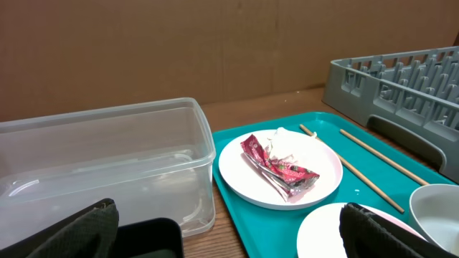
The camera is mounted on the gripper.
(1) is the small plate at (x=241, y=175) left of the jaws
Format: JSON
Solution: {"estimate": false}
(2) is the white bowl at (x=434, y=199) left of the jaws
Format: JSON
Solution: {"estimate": false}
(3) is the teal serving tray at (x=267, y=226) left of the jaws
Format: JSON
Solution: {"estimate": false}
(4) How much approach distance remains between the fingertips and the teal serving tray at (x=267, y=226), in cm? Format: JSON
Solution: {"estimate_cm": 13.3}
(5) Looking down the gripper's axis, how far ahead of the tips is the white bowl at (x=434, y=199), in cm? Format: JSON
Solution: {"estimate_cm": 13.9}
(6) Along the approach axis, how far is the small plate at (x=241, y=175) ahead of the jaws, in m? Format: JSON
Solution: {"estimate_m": 0.219}
